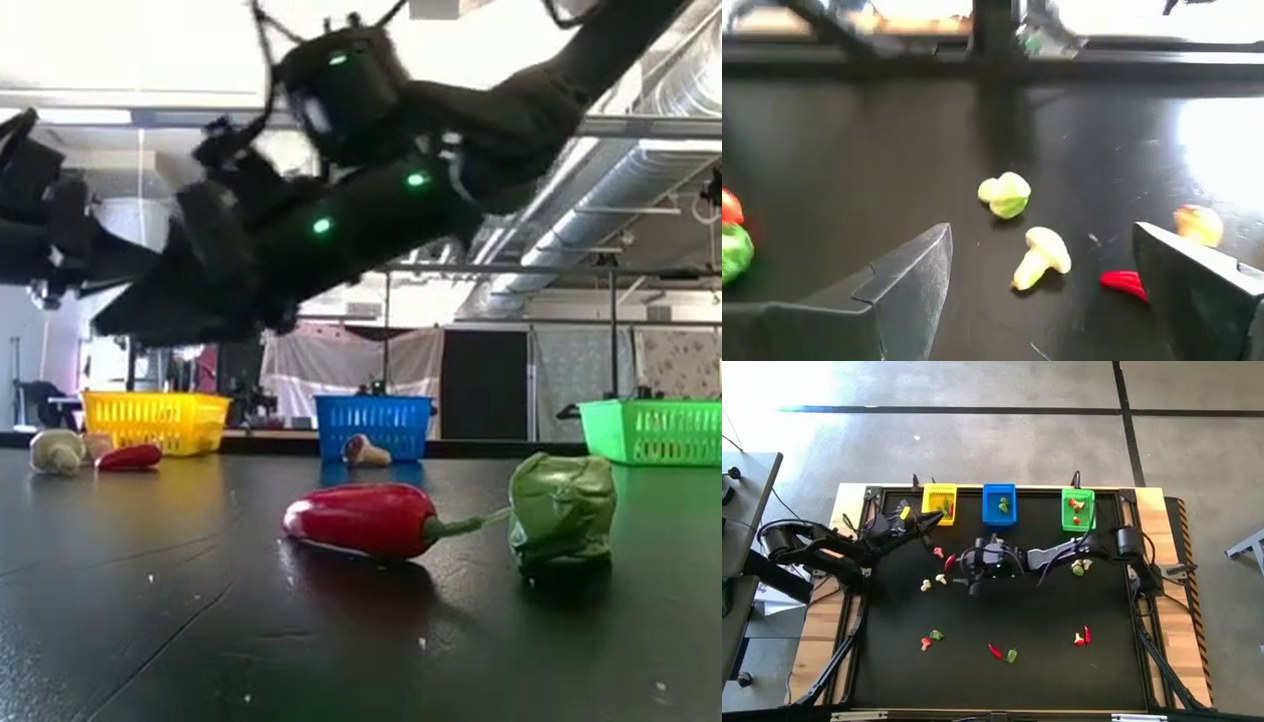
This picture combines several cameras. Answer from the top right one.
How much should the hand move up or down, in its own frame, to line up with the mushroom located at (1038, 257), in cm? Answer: down by 4.4
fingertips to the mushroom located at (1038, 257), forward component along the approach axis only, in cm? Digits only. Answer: 5.4
